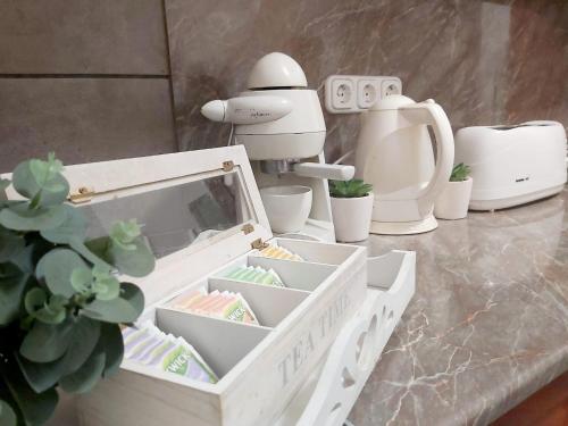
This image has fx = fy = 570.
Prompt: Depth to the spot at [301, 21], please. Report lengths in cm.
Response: 96.3 centimeters.

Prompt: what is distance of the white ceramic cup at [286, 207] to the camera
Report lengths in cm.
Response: Close to 79.9 centimeters.

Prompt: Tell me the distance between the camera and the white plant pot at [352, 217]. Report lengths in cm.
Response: Close to 92.4 centimeters.

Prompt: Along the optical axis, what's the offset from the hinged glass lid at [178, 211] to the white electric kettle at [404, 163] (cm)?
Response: The white electric kettle at [404, 163] is 30.2 centimeters farther back.

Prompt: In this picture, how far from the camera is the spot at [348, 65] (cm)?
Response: Its depth is about 105.3 centimeters.

